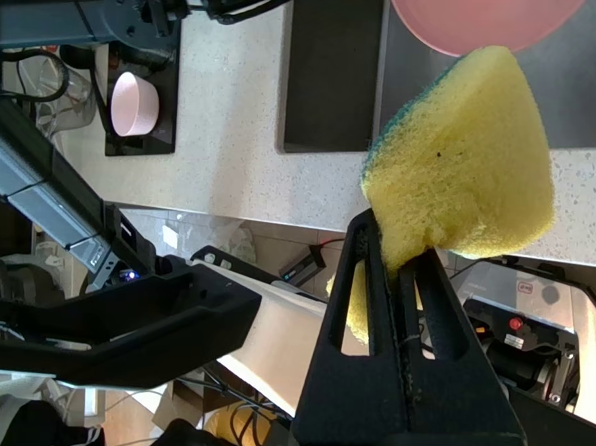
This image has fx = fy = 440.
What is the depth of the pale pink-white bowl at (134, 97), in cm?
85.0
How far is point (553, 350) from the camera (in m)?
1.070
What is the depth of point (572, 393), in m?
1.097
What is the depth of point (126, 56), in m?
0.954
